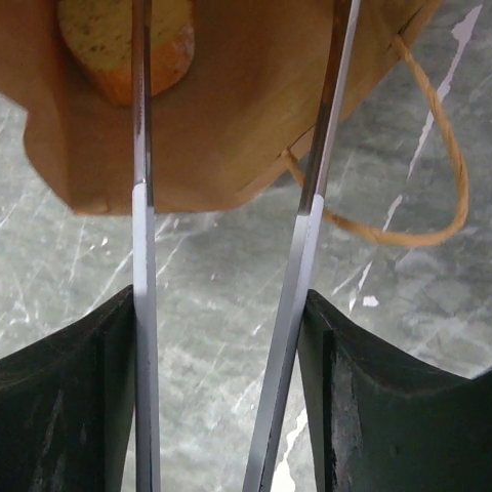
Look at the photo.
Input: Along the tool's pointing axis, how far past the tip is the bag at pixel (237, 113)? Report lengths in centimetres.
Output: 15.5 cm
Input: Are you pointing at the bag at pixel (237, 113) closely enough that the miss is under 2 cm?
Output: No
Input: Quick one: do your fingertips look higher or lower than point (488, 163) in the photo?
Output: Lower
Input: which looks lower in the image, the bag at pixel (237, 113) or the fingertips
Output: The fingertips
